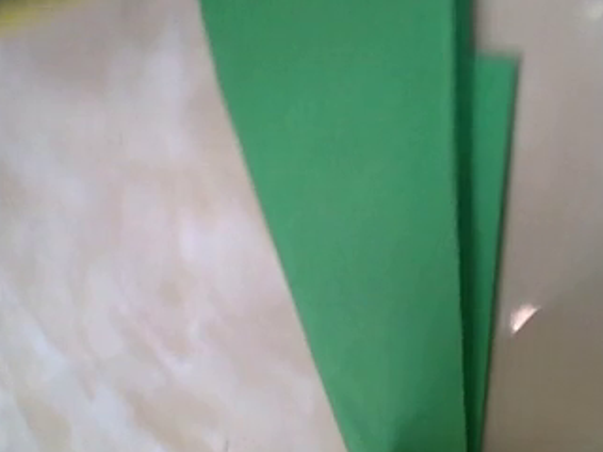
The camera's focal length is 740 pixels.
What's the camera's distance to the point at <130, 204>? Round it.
about 12 cm
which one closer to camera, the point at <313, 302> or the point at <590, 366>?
the point at <590, 366>
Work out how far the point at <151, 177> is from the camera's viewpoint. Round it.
about 12 cm
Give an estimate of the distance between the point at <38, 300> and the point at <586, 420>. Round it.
about 12 cm
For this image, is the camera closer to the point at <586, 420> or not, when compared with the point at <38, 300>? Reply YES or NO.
YES
